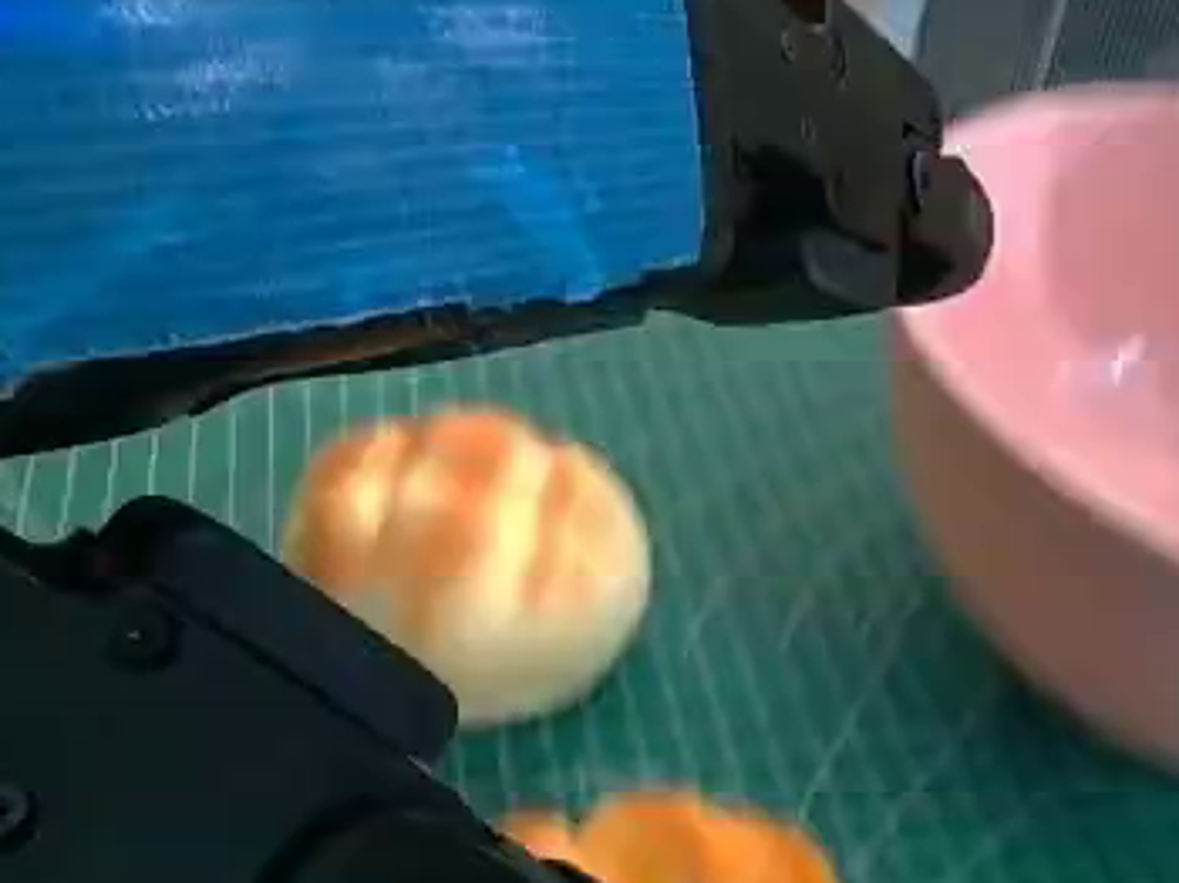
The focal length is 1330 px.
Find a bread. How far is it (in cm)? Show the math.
Location: (469, 534)
Opposite edges: (356, 433), (611, 663)
Size in pixels = √((611 - 356)² + (663 - 433)²) = 343 px
Real size ≈ 7.4 cm
Distance = focal length × real size / size in pixels = 1330 × 7.4 / 343 = 28.7 cm
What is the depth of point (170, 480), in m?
0.331
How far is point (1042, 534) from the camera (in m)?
0.235
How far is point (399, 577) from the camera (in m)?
0.270
